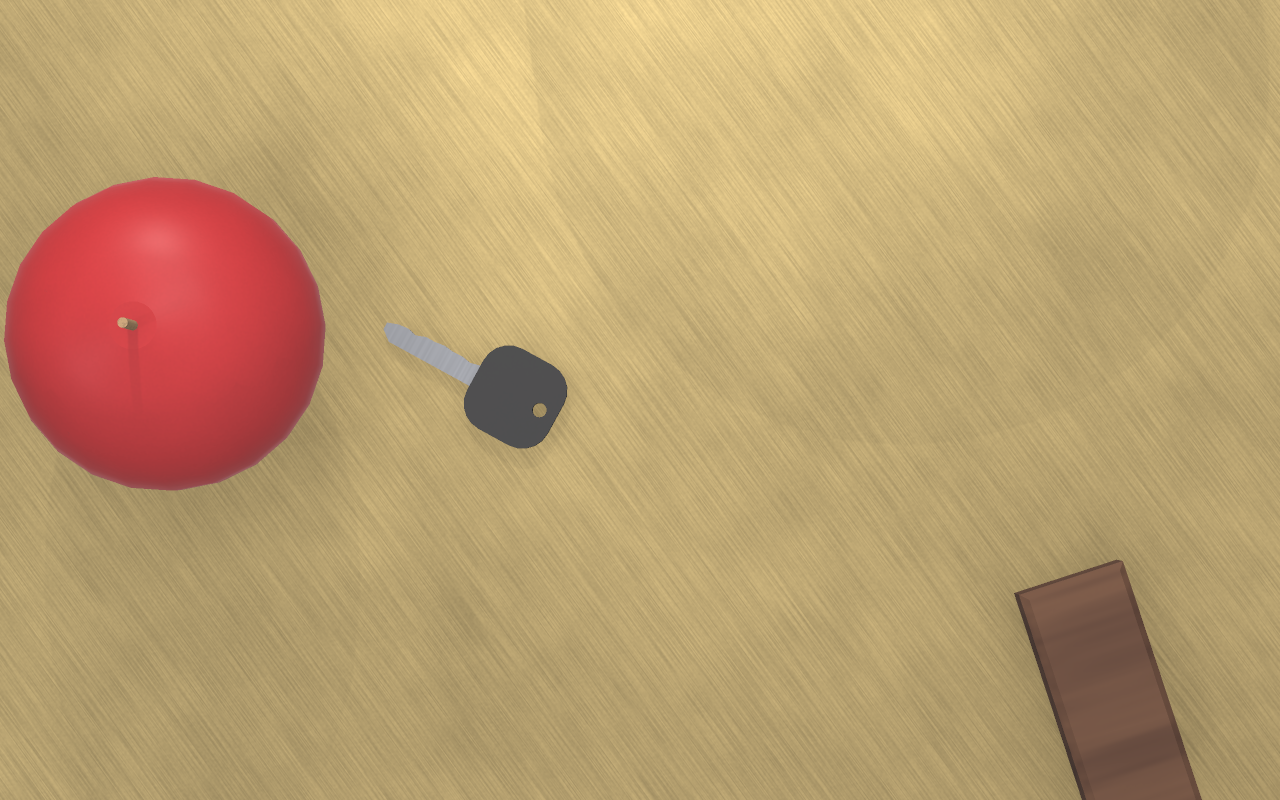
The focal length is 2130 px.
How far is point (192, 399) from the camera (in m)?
0.525
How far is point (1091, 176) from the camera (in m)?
0.597
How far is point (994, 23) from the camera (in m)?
0.598
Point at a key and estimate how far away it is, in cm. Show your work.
Position in the image: (496, 387)
Endpoints: (385, 325), (555, 418)
Size in pixels = √((555 - 385)² + (418 - 325)²) = 194 px
Physical size ≈ 5.4 cm
Distance from the camera = focal length · physical size / size in pixels = 2130 · 5.4 / 194 = 59.3 cm
